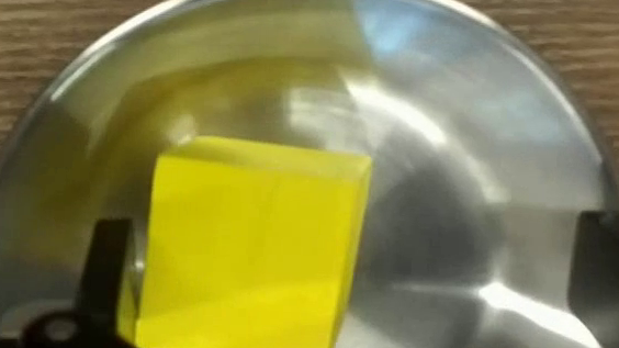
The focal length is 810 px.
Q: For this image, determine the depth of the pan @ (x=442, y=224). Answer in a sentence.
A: The pan @ (x=442, y=224) sits 0.190 m from the camera.
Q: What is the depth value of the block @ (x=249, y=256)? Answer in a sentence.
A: The depth at the block @ (x=249, y=256) is 0.156 m.
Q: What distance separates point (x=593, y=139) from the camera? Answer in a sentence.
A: Point (x=593, y=139) is at a depth of 0.169 m.
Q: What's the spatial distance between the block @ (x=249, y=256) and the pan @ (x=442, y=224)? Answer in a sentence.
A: The straight-line distance between the block @ (x=249, y=256) and the pan @ (x=442, y=224) is 0.054 m.
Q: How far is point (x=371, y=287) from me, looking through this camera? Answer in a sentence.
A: From the look of it, point (x=371, y=287) is 0.191 m from the camera.
